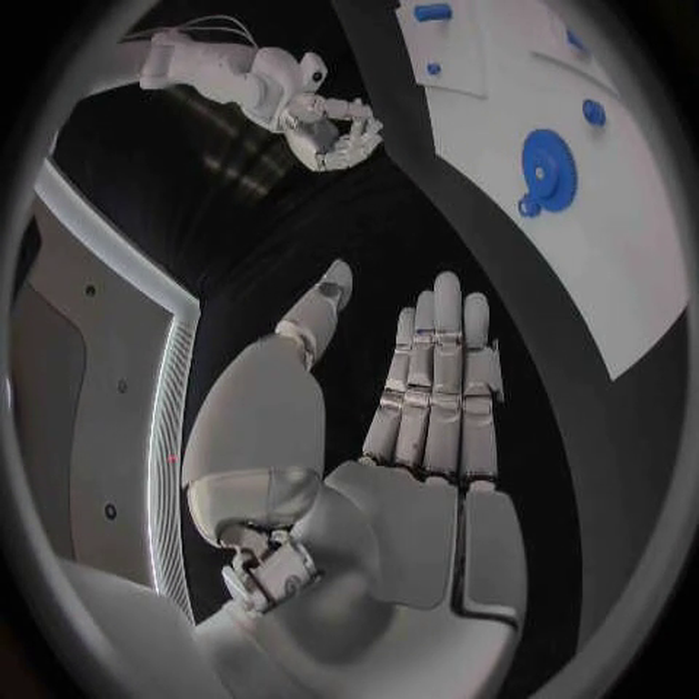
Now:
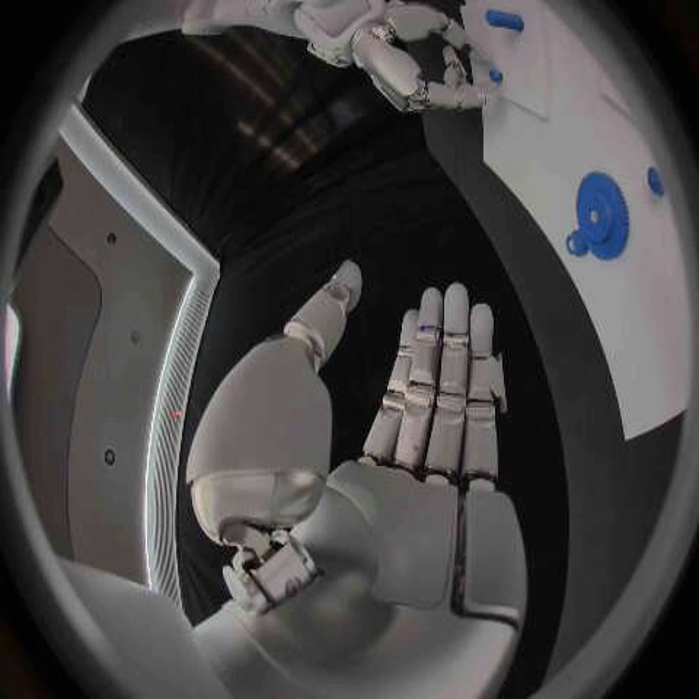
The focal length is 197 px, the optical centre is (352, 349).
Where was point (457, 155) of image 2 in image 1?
[415, 154]
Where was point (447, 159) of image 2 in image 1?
[406, 160]
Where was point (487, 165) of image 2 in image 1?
[440, 157]
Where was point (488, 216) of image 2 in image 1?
[449, 206]
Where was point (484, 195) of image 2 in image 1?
[442, 187]
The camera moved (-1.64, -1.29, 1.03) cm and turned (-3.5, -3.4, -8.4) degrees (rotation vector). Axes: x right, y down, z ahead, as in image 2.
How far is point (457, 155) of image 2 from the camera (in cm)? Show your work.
Match in image 1: (415, 154)
Lens distortion: too large to triangulate
Estimated depth ≈ 34.6 cm
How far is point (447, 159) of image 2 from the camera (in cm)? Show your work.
Match in image 1: (406, 160)
Lens distortion: too large to triangulate
Estimated depth ≈ 41.8 cm
